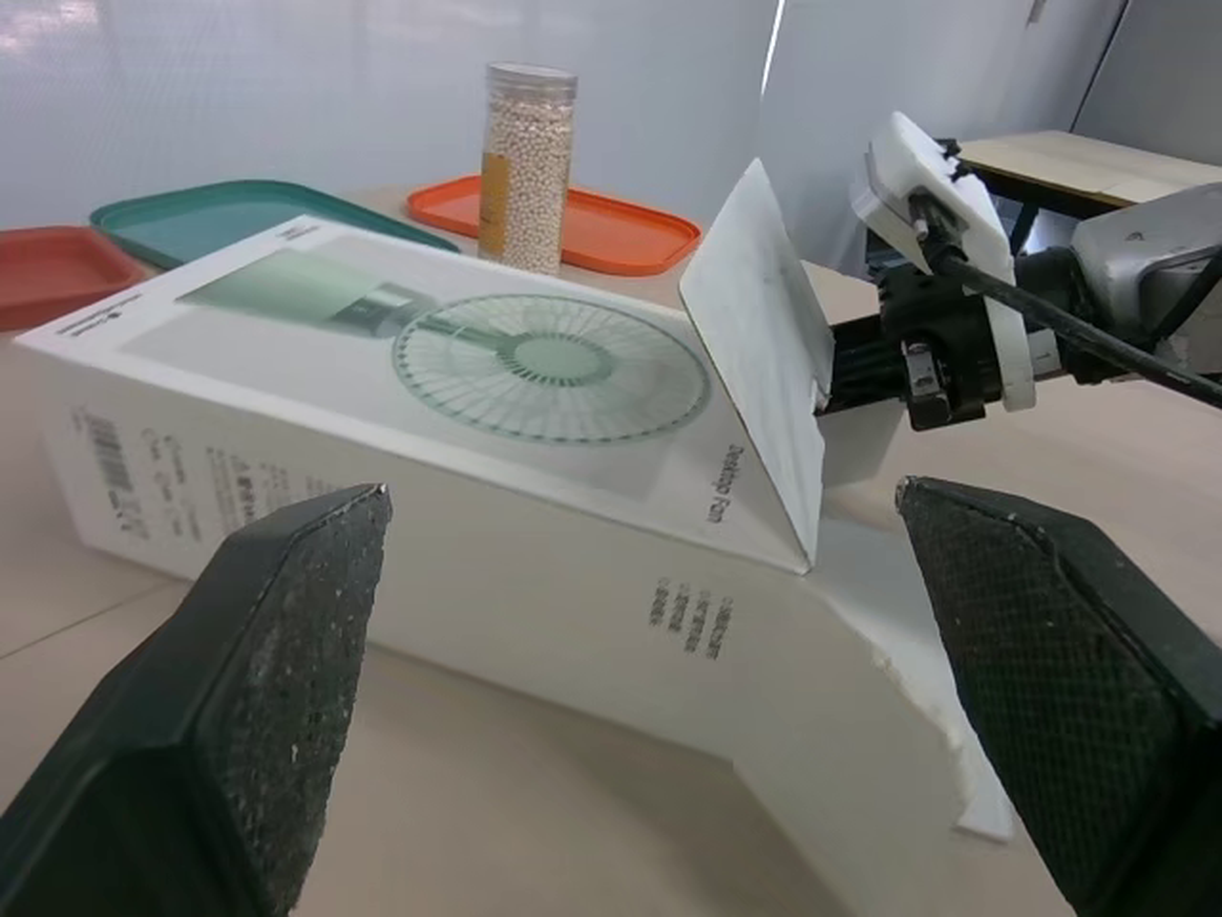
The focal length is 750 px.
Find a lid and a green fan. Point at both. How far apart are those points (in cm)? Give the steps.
Lid: pixel (613, 237), depth ≈ 65.1 cm
Green fan: pixel (562, 371), depth ≈ 25.0 cm
Gap in the image plane ≈ 16.2 cm
Depth gap = 65.1 - 25.0 = 40.1 cm
Distance = sqrt(gap in the image plane^2 + depth gap^2) = sqrt(16.2^2 + 40.1^2) = 43.2 cm
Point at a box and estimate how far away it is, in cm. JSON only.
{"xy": [604, 539], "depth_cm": 19.6}
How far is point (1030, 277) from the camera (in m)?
0.262
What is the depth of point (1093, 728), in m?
0.065
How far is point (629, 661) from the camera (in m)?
0.219
